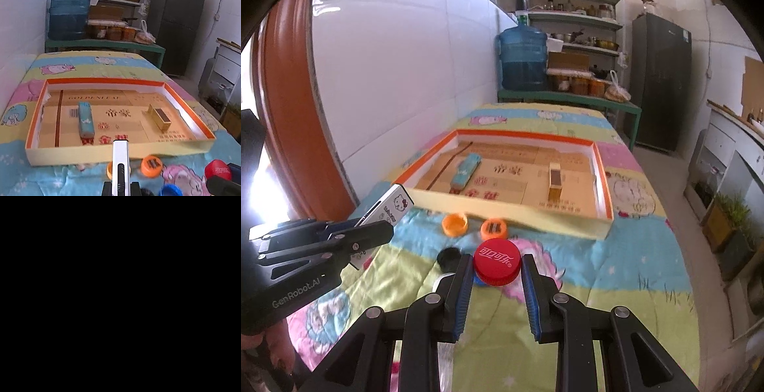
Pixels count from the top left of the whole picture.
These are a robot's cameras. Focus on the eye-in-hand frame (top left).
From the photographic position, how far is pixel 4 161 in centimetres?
19.1

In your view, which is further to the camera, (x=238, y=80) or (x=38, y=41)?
(x=238, y=80)

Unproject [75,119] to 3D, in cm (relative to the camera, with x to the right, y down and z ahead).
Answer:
(-7.8, 3.6, 28.8)

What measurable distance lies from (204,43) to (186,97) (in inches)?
83.17

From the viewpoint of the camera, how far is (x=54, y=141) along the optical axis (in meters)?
0.24

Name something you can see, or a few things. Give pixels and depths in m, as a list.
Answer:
- lighter (121,171): 0.104 m
- tray (99,154): 0.209 m

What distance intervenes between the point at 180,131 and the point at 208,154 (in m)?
0.07

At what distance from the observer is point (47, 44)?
0.98 metres

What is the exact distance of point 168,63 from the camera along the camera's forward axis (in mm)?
2281

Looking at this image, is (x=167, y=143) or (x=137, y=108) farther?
(x=137, y=108)

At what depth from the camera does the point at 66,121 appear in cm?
28.1

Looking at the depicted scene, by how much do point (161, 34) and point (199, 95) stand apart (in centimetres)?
88.6

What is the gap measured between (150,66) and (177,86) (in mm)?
197

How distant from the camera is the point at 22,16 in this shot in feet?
1.40

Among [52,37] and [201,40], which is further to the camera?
[201,40]

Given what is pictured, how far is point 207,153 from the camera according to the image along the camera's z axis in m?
0.27

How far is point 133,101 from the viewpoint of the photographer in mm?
380

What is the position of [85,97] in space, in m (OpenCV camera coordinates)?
(-0.077, -0.003, 0.374)
